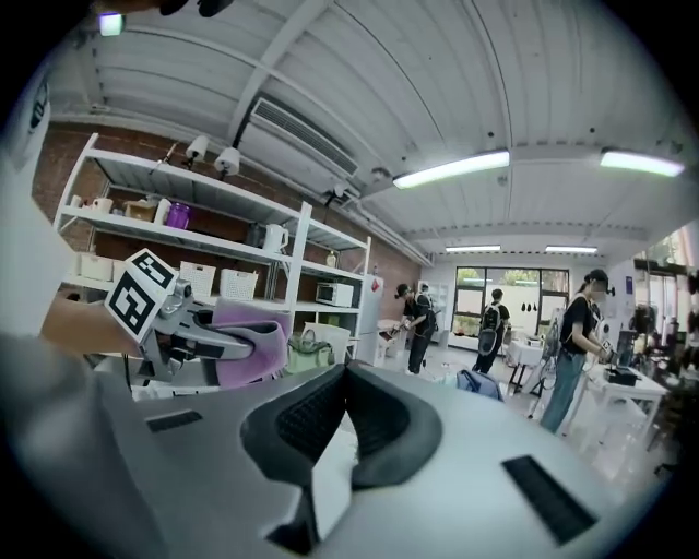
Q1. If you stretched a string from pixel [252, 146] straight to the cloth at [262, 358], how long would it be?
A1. Approximately 205.4 cm.

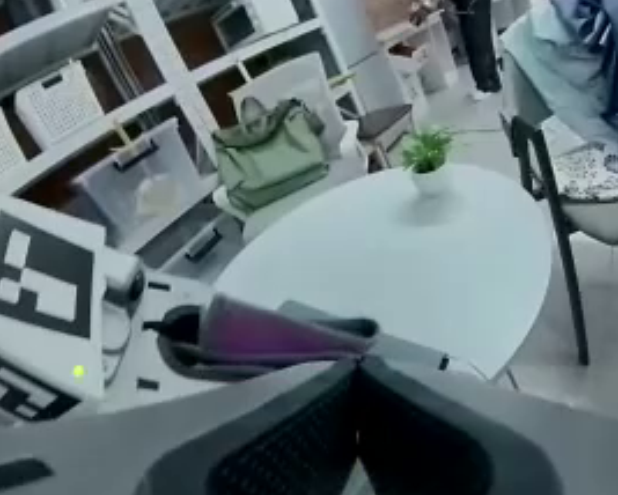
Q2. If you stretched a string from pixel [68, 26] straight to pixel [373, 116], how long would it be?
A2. Approximately 149.8 cm.

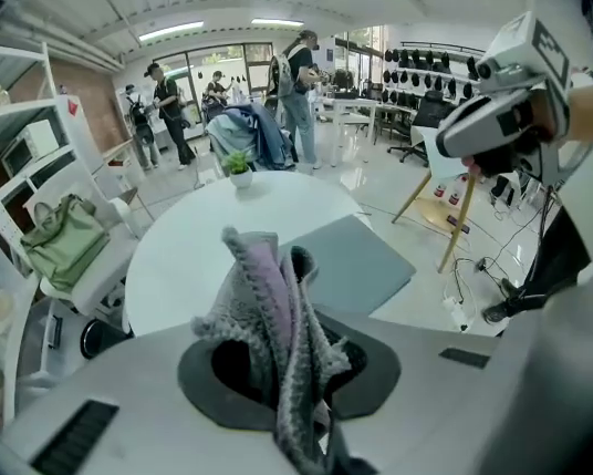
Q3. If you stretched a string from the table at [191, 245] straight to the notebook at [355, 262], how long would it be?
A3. Approximately 29.0 cm.

